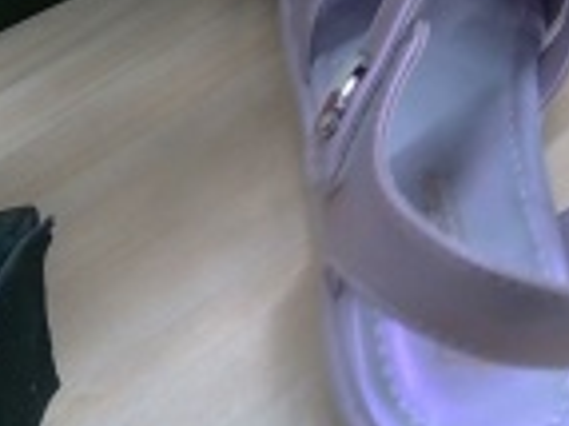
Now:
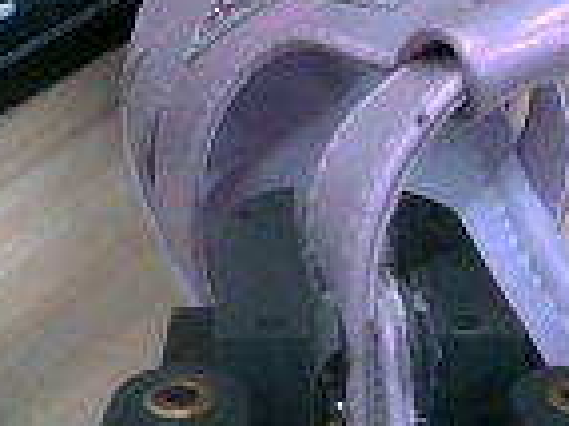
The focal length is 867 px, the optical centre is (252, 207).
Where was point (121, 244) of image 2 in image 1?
[119, 131]
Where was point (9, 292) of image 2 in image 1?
[27, 161]
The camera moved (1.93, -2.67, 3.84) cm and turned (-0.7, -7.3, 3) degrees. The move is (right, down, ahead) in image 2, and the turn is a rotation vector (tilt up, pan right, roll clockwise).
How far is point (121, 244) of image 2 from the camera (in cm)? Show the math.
In image 1: (119, 131)
Lens distortion: small
Corrected for the turn = (119, 131) rotated by (0.7, 7.3, -3) degrees = (226, 125)
Shift in y = 125 - 244 = -119 px
Pixels from centre = 125 - 207 = -82 px
Depth = (focal length * move down - pixels from centre * move ahead) / shift = (867 * (-2.67) - (-82) * 3.84) / (-119) = (-2314.89 - (-314.88)) / (-119) = -2000.01 / (-119) = 16.8 cm
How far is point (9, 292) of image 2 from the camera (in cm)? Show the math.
In image 1: (27, 161)
Lens distortion: small
Corrected for the turn = (27, 161) rotated by (0.7, 7.3, -3) degrees = (139, 160)
Shift in y = 160 - 292 = -132 px
Pixels from centre = 160 - 207 = -47 px
Depth = (focal length * move down - pixels from centre * move ahead) / shift = (867 * (-2.67) - (-47) * 3.84) / (-132) = (-2314.89 - (-180.48)) / (-132) = -2134.41 / (-132) = 16.2 cm
